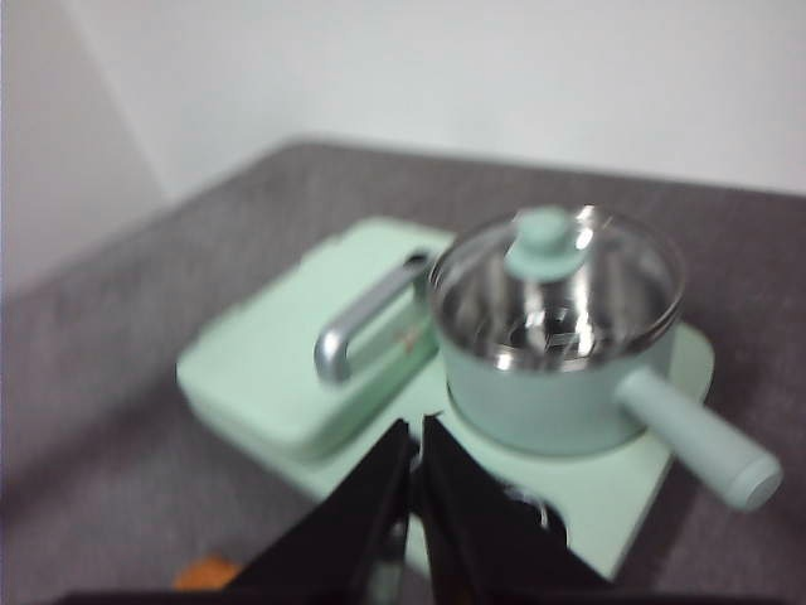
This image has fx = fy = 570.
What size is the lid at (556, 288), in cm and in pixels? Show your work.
True span ≈ 15.5 cm
Endpoints: (432, 292), (683, 285)
Span in the image = √((683 - 432)² + (292 - 285)²) = 251 px
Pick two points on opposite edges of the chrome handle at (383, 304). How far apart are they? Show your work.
True span ≈ 12.7 cm
Endpoints: (317, 372), (431, 256)
Span in the image = √((431 - 317)² + (372 - 256)²) = 163 px
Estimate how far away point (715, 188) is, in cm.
68.1
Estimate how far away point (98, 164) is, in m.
1.182
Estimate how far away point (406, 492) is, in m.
0.106
